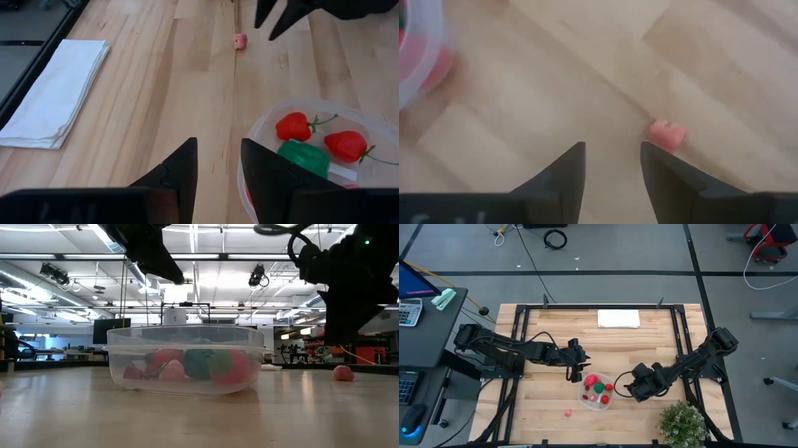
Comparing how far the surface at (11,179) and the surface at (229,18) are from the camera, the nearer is the surface at (11,179).
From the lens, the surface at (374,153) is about 9.6 inches away.
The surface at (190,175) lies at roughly 3.1 inches from the camera.
